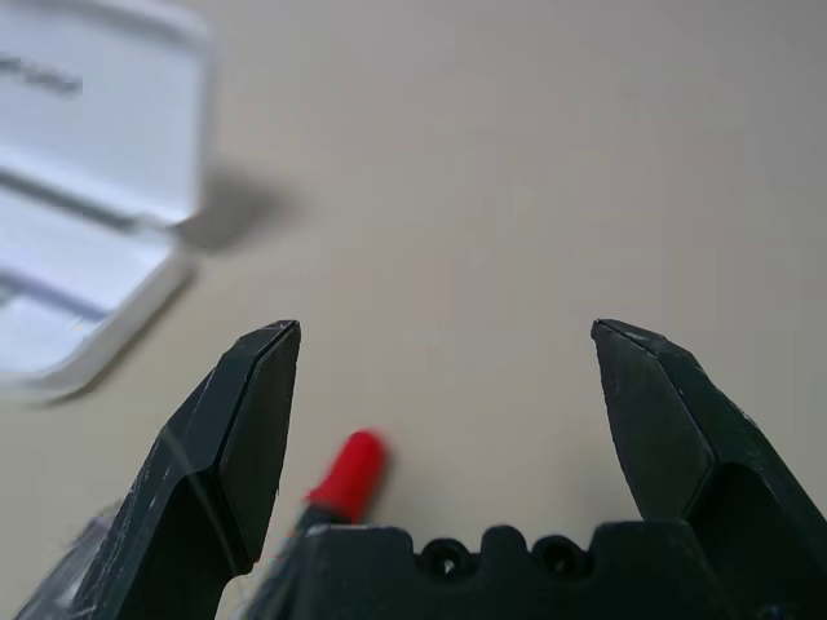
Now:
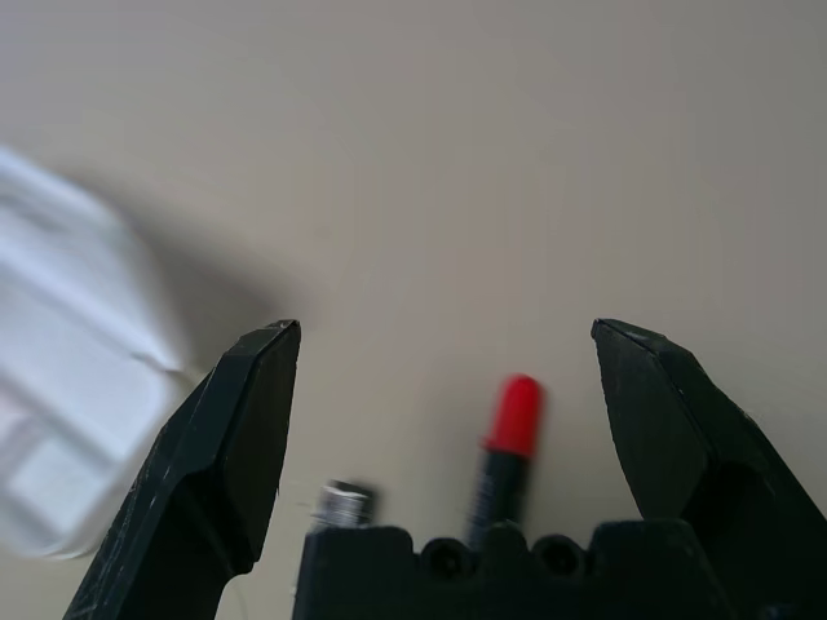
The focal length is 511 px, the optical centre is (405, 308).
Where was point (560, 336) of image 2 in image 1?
[414, 397]
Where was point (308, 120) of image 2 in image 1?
[224, 146]
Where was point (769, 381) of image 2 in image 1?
[614, 483]
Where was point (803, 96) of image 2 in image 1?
[673, 241]
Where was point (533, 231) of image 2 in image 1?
[413, 293]
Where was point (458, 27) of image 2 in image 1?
[393, 113]
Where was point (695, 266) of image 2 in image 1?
[562, 359]
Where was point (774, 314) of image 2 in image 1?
hidden
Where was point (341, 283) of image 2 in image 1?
[199, 297]
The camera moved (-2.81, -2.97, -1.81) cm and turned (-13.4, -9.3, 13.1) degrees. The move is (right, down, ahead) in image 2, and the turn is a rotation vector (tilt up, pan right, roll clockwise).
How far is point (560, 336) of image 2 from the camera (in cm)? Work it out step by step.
Same point in image 1: (414, 397)
Lens distortion: small
Without the rotation = (414, 397) rotated by (13.4, 9.3, -13.1) degrees = (503, 264)
Parallax in y = 264 − 336 = -72 px
Pixels from centre = 264 − 308 = -44 px
Depth = (focal length × move down − pixels from centre × move ahead) ÷ parallax = (511 × (-2.97) − (-44) × (-1.81)) ÷ (-72) = (-1517.67 − 79.64) ÷ (-72) = -1597.31 ÷ (-72) = 22.2 cm
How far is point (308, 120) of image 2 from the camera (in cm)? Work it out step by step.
Same point in image 1: (224, 146)
Lens distortion: small
Without the rotation = (224, 146) rotated by (13.4, 9.3, -13.1) degrees = (253, 55)
Parallax in y = 55 − 120 = -65 px
Pixels from centre = 55 − 308 = -253 px
Depth = (focal length × move down − pixels from centre × move ahead) ÷ parallax = (511 × (-2.97) − (-253) × (-1.81)) ÷ (-65) = (-1517.67 − 457.93) ÷ (-65) = -1975.6 ÷ (-65) = 30.4 cm
